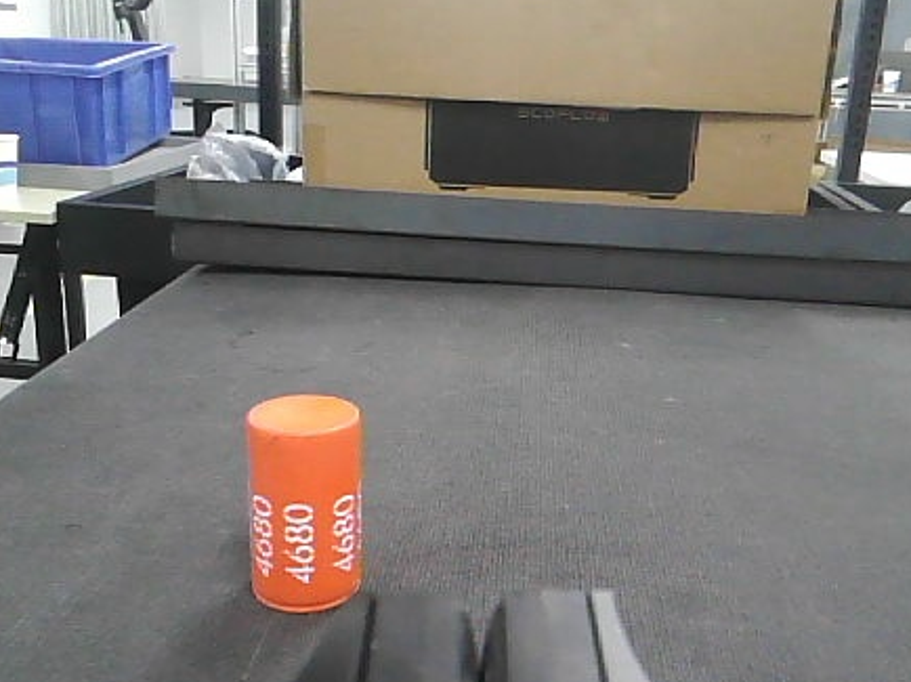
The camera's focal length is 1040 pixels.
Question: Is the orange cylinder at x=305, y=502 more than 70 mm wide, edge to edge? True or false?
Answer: False.

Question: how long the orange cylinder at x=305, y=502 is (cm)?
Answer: ~8.7 cm.

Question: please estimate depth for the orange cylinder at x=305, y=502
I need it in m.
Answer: ~0.404 m.

